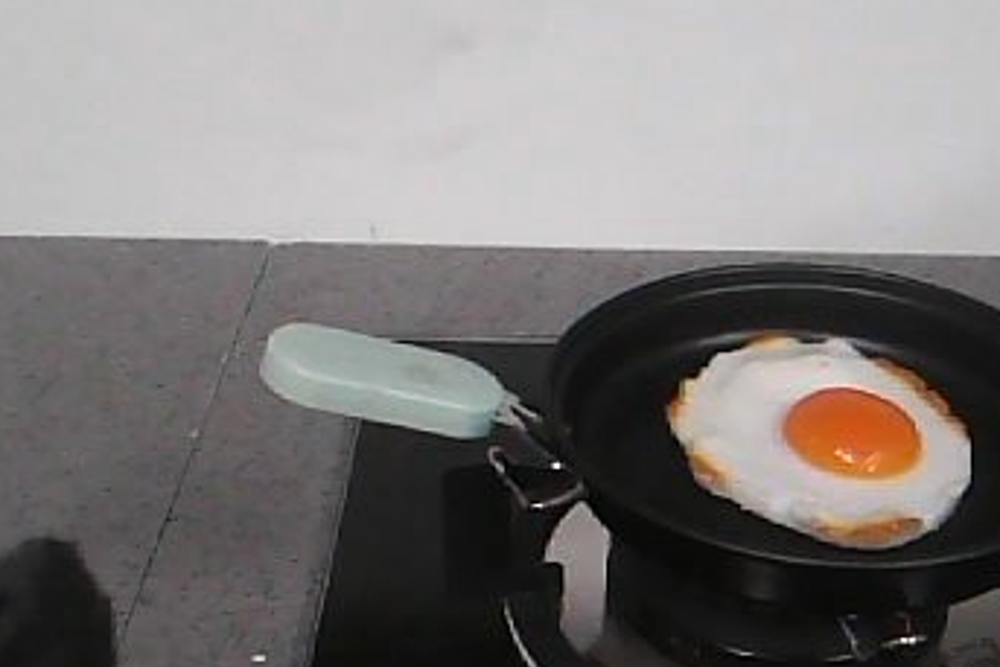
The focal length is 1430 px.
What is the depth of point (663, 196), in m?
0.696
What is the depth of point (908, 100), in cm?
67.6
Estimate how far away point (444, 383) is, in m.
0.388
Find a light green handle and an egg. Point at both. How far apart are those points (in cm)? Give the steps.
Light green handle: pixel (322, 368), depth ~ 37.4 cm
Egg: pixel (820, 435), depth ~ 42.3 cm
Gap across the image ~ 13.9 cm
Depth gap = 42.3 - 37.4 = 4.9 cm
Distance = sqrt(gap across the image**2 + depth gap**2) = sqrt(13.9**2 + 4.9**2) = 14.7 cm
